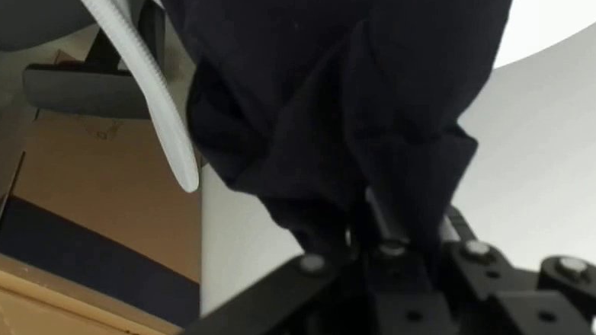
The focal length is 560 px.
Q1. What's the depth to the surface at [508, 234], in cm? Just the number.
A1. 102.7

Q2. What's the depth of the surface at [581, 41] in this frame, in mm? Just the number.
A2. 1060

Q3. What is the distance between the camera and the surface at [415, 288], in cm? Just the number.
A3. 11.1

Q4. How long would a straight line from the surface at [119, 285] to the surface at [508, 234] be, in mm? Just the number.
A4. 853

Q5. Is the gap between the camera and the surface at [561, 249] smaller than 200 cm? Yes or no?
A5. Yes

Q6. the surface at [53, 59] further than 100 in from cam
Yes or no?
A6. No

